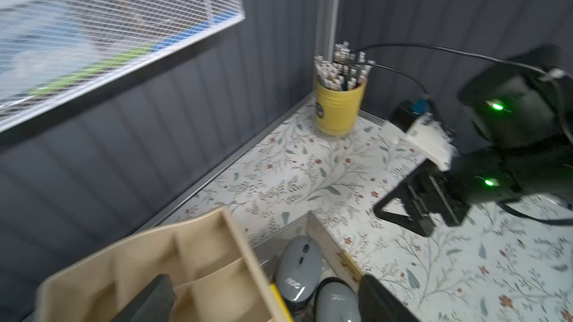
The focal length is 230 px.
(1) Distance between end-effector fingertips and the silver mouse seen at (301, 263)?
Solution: Around 26.4 cm, I'd say.
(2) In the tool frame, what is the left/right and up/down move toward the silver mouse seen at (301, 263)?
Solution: Move the gripper 5.5 cm right and 19.4 cm down.
